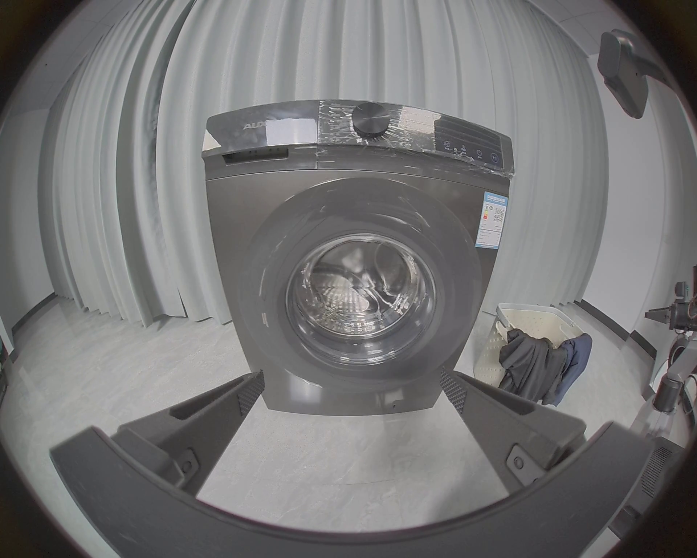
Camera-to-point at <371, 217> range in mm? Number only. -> 279
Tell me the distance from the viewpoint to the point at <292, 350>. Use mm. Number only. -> 387
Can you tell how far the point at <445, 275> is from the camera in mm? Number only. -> 321
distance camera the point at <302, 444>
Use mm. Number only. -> 464
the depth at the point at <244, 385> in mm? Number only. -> 81
